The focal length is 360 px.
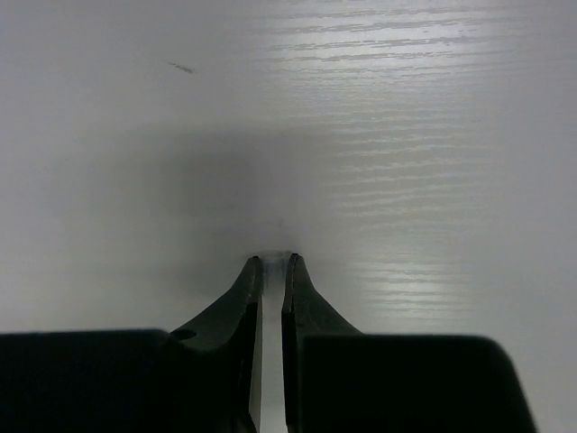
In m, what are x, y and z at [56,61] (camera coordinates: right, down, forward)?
(-0.087, -0.058, 0.130)

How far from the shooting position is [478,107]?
0.131 meters

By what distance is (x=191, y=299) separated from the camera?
156mm

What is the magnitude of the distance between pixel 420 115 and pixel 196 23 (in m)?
0.087

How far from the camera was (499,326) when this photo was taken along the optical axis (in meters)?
0.156

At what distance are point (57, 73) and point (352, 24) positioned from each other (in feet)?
0.361

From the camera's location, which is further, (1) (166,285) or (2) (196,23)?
(1) (166,285)

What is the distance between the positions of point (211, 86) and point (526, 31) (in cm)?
11.3

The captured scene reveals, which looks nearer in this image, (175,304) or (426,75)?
(426,75)

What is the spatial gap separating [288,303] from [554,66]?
0.126 m

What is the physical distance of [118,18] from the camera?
0.126 m

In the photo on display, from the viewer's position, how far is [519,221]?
143 mm

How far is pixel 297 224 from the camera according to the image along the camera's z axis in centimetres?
14.5

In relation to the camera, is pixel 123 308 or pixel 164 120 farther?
pixel 123 308

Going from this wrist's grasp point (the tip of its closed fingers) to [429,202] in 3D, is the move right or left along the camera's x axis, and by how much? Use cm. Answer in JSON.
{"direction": "right", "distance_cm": 6.1}

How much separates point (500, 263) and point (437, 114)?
0.069 meters

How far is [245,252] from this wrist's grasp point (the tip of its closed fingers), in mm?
14

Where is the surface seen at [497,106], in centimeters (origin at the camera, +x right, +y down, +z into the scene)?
(7.7, -4.2, 13.1)

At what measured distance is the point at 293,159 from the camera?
138 millimetres

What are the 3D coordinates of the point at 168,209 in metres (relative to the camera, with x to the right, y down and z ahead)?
(-0.050, -0.004, 0.145)

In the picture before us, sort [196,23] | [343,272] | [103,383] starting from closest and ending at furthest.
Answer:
[103,383] < [196,23] < [343,272]

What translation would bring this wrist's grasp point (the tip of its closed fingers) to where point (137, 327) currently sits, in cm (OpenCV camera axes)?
(-6.4, 3.0, 1.2)

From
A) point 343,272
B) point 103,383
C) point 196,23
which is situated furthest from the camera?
point 343,272

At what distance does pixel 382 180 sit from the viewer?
0.457ft

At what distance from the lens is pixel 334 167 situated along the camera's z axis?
0.138m

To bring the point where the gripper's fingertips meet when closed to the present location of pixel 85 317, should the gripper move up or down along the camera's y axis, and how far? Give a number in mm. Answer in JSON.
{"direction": "down", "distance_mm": 26}

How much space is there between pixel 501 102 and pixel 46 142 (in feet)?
0.573
